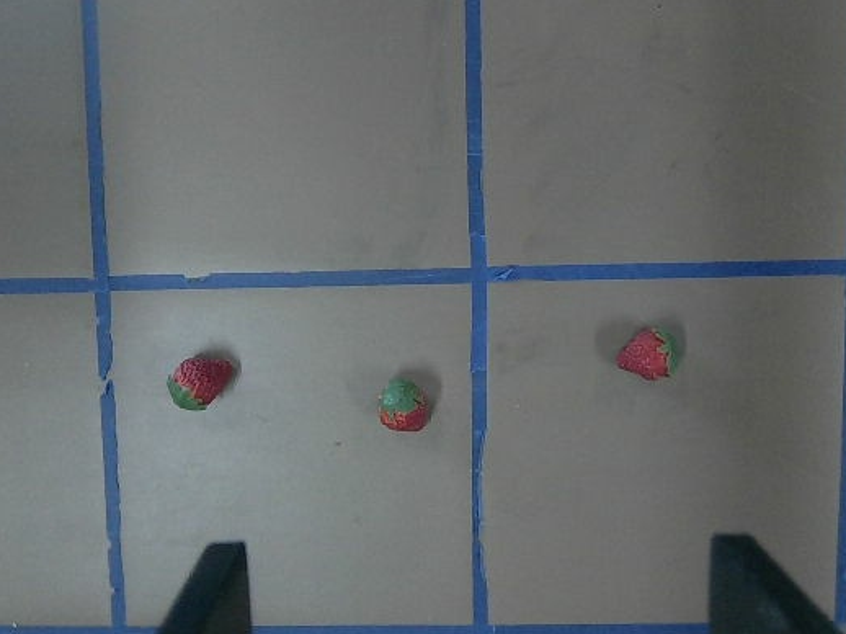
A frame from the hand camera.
What does the small red strawberry near (649, 355) measure across?
1.2 inches
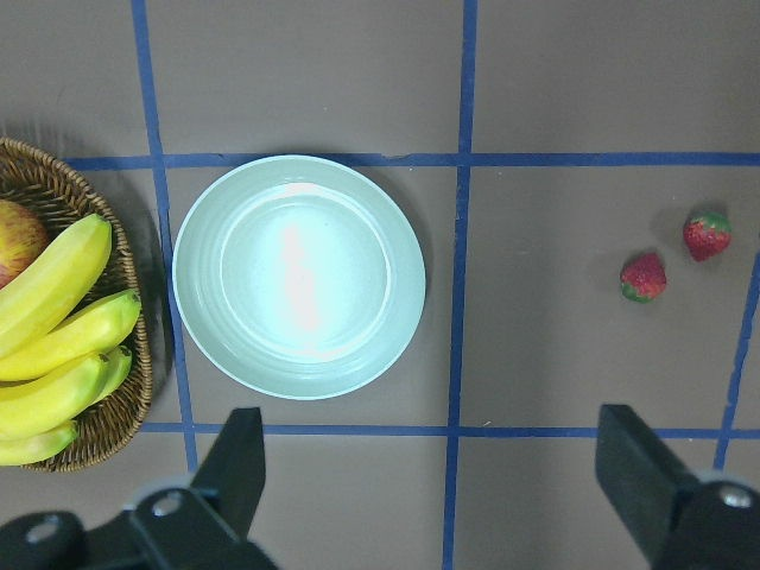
What does the plate near (299, 267) measure across?
7.7 inches
